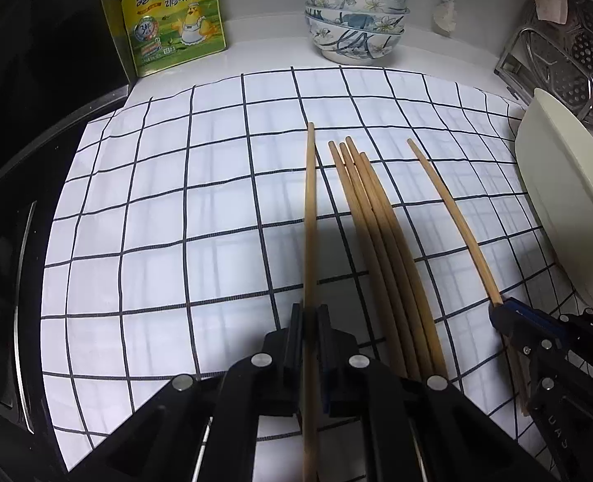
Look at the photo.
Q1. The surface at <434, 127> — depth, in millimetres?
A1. The depth is 198 millimetres.

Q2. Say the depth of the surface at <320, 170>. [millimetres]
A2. It's roughly 168 millimetres from the lens.

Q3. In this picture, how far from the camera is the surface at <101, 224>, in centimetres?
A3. It's roughly 14.3 centimetres from the lens.

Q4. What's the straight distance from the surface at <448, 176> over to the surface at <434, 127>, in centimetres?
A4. Straight line: 6.1 centimetres.

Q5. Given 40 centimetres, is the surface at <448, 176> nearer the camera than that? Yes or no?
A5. yes

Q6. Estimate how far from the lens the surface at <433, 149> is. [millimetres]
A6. Its depth is about 185 millimetres.

